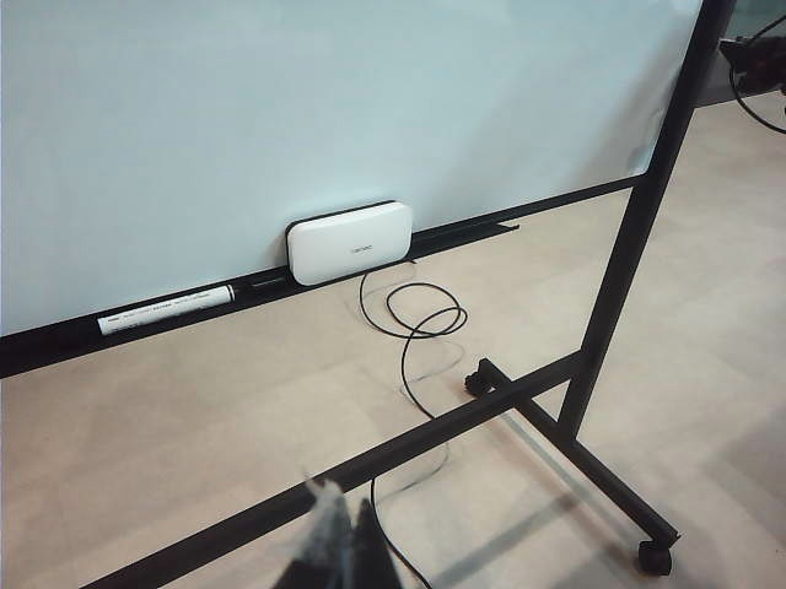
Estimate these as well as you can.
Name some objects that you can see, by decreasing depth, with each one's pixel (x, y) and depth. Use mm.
- white rectangular device: [328, 247]; 517 mm
- white marker: [130, 318]; 462 mm
- whiteboard with black frame: [151, 147]; 415 mm

